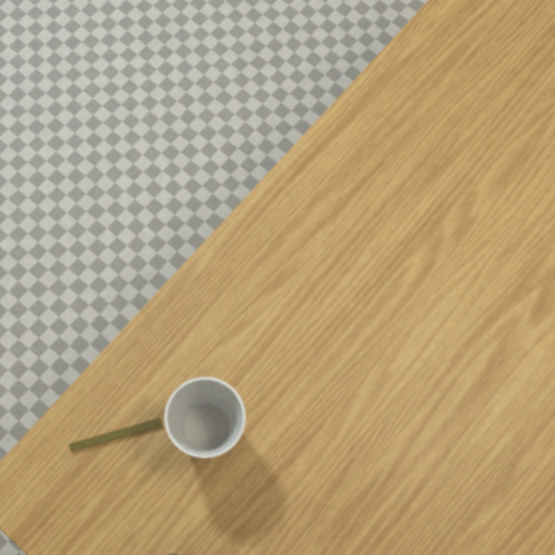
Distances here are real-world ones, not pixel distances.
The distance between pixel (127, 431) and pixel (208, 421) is 10.0 cm.
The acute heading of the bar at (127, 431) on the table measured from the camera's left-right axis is 17°.
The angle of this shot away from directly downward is 19°.
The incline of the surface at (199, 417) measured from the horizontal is 0°.
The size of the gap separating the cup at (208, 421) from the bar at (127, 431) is 2.2 cm.
